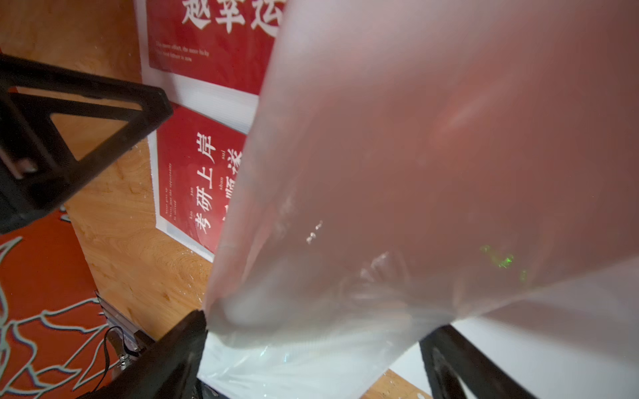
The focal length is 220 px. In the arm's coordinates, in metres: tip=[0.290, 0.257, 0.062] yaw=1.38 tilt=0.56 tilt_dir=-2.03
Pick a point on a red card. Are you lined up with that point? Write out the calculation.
Red card: pixel (200, 147)
Going straight down, the gripper lands at: (354, 266)
Gap right in the picture ≈ -0.123 m
Gap up in the picture ≈ 0.057 m
Picture right, in the arm's axes = (cos(yaw), sin(yaw)) = (cos(1.38), sin(1.38)) = (0.190, 0.982)
Picture up, in the arm's axes = (-sin(yaw), cos(yaw)) = (-0.982, 0.190)
Move = gap right × picture right + gap up × picture up = -0.123 × (0.190, 0.982) + 0.057 × (-0.982, 0.190) = (-0.079, -0.110) m
Target = tip + move = (0.290, 0.257) + (-0.079, -0.110) = (0.211, 0.147) m
Distance to move = √((-0.079)² + (-0.110)²) = 0.135 m
Lined up (within 0.02 m)? 0.135 ≥ 0.02, so no
